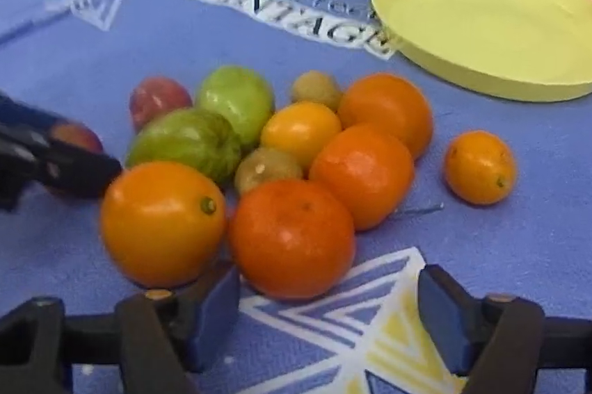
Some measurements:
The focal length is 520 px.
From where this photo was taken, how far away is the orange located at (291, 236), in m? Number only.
0.156
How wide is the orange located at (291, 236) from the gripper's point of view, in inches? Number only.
1.6
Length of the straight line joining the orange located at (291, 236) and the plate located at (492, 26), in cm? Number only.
26.3
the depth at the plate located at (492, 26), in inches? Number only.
13.9
